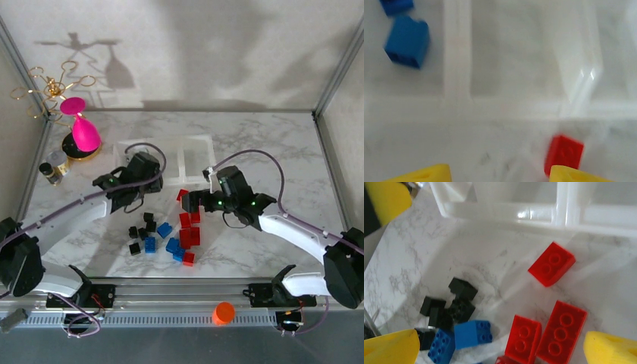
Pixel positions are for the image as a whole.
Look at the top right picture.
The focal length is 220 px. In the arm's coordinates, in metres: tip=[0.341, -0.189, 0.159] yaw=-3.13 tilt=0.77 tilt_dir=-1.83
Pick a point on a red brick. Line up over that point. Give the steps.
Red brick: at (565, 153)
Where the gripper would land: (466, 164)
Error right in the picture ≈ 0.104 m
Error up in the picture ≈ 0.013 m
Picture right, in the arm's axes = (cos(yaw), sin(yaw)) = (cos(-3.13), sin(-3.13)) = (-1.000, -0.012)
Picture up, in the arm's axes = (-sin(yaw), cos(yaw)) = (0.012, -1.000)
Move = error right × picture right + error up × picture up = 0.104 × (-1.000, -0.012) + 0.013 × (0.012, -1.000) = (-0.104, -0.014) m
New position = tip + move = (0.341, -0.189) + (-0.104, -0.014) = (0.237, -0.203) m
Distance to move = √((-0.104)² + (-0.014)²) = 0.105 m
Already lined up (within 0.02 m)? 0.105 ≥ 0.02, so no
